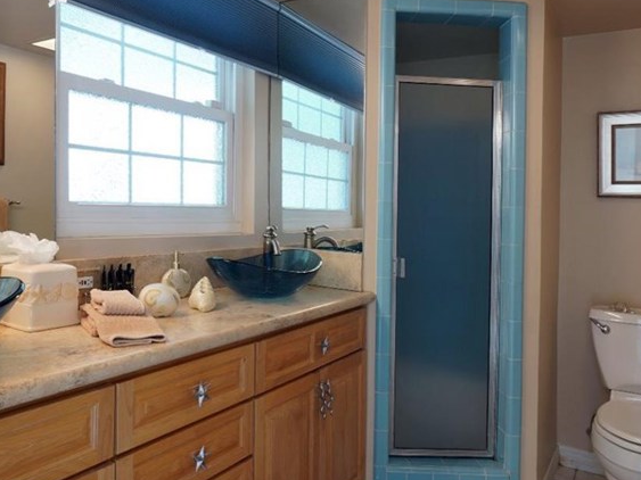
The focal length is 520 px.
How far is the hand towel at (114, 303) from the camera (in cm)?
135.0
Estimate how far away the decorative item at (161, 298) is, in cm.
156.4
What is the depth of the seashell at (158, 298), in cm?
156.4
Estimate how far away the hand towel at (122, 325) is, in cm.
133.4
